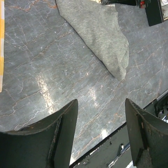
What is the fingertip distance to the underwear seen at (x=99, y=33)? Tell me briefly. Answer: Estimated at 175 millimeters.
